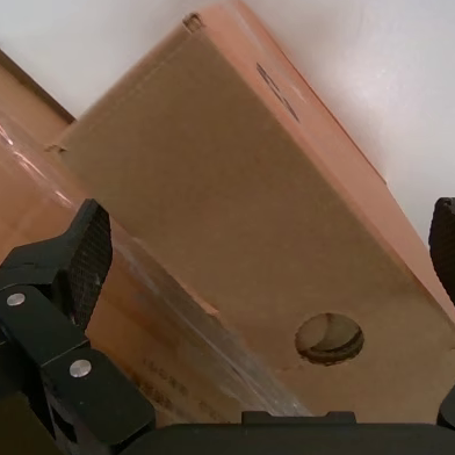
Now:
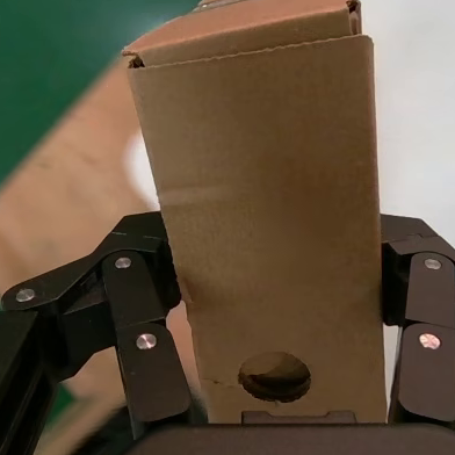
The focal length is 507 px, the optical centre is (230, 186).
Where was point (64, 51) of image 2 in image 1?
out of view
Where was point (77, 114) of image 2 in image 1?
out of view
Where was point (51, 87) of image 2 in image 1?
out of view
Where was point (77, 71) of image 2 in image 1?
out of view
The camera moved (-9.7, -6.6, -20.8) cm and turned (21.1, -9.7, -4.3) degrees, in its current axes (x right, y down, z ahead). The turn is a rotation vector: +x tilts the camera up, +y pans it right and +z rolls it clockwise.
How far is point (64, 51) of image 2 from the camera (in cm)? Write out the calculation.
In image 1: out of view, so can't triangulate
Depth ≈ 59.4 cm
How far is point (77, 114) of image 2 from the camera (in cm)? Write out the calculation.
In image 1: out of view, so can't triangulate
Depth ≈ 60.0 cm
